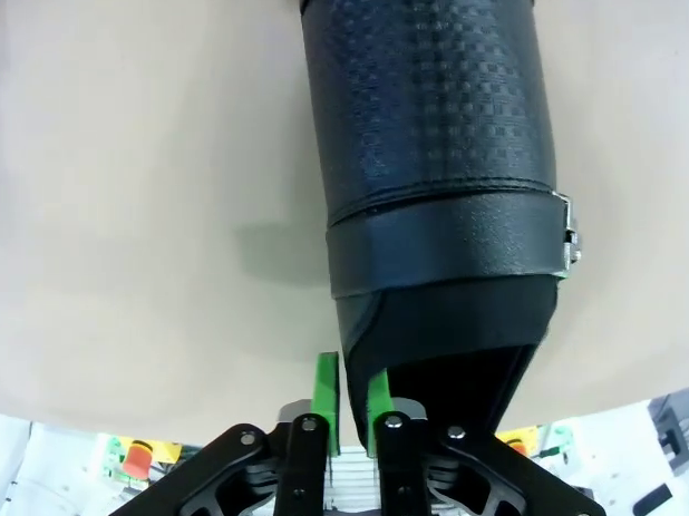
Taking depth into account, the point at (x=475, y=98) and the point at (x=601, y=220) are fourteen centimetres apart.
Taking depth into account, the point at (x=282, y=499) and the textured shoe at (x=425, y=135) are nine centimetres apart.
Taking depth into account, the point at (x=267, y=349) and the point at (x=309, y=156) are twelve centimetres apart.
